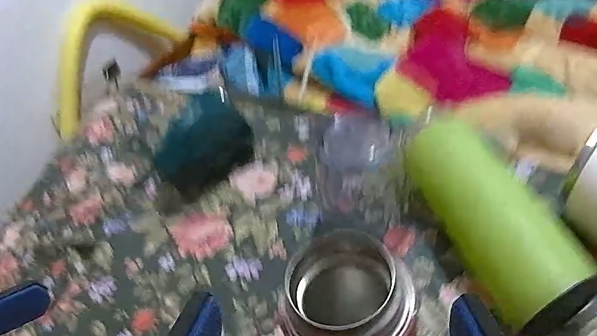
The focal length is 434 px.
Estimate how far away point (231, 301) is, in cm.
31.1
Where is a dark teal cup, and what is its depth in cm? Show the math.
Position in the image: (204, 146)
Endpoints: (155, 172), (241, 114)
Apparent span = √((241 − 155)² + (172 − 114)²) = 104 px
Real span ≈ 9.2 cm
Depth = focal length × real span / apparent span = 434 × 9.2 / 104 = 38.4 cm
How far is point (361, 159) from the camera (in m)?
0.27
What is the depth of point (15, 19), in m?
0.94
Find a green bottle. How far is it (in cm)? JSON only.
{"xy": [490, 222], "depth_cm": 25.5}
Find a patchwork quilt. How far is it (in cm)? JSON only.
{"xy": [414, 26], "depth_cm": 72.1}
